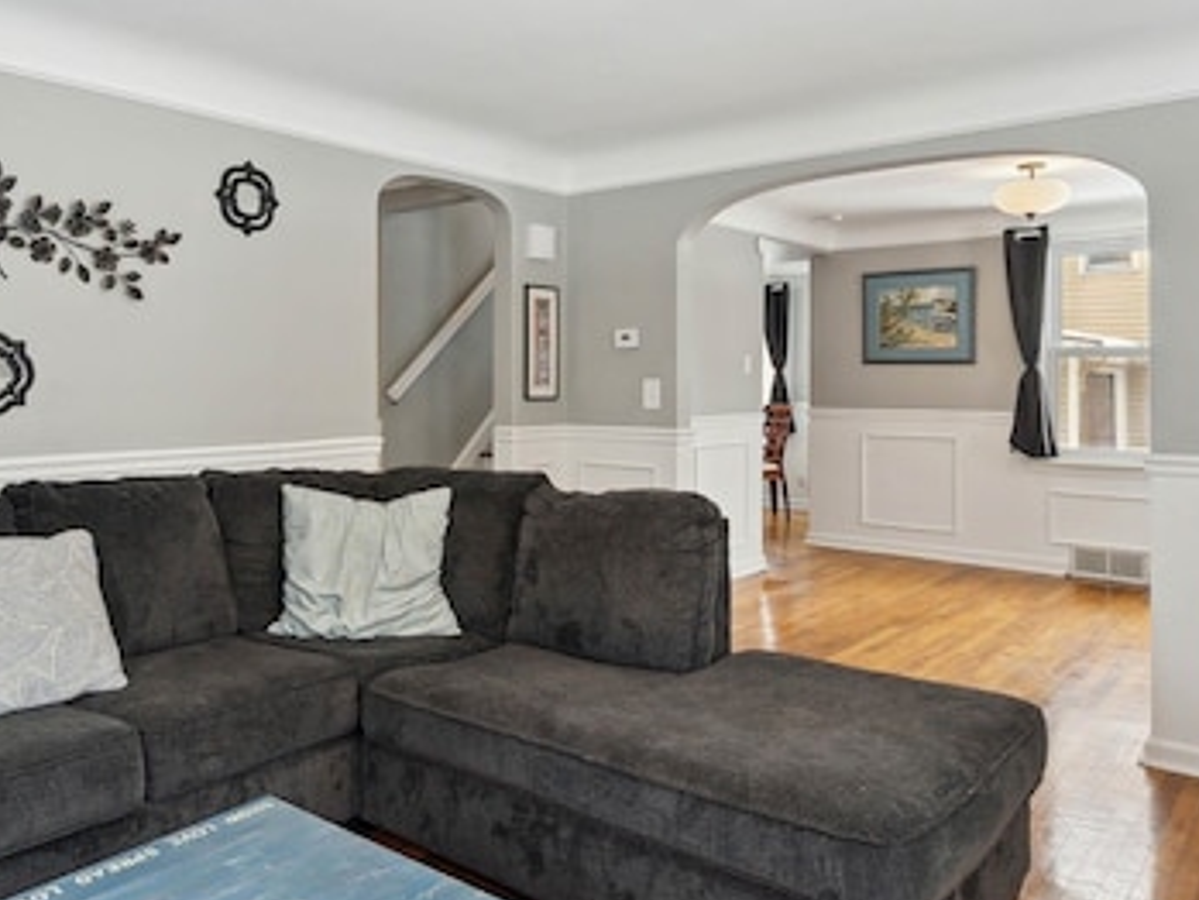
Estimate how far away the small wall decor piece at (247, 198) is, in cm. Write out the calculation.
Edges: (247, 160), (247, 237)
Actual span ≈ 28.1 cm
Apparent span = 237 - 160 = 77 px
Focal length ≈ 1000 px
Depth = focal length * actual span / apparent span = 1000 * 28.1 / 77 = 364.9 cm
